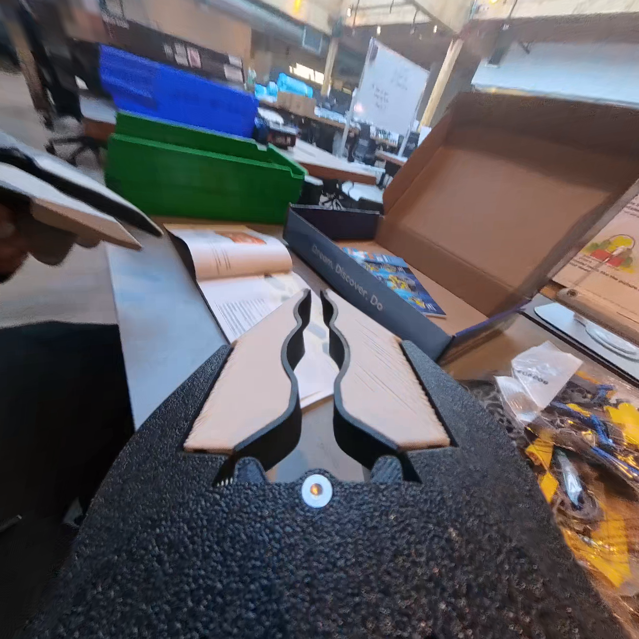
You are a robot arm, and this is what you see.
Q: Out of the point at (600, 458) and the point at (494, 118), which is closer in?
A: The point at (600, 458).
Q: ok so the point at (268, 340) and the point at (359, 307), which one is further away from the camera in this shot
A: The point at (359, 307).
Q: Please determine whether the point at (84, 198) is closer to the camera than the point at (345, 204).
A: Yes.
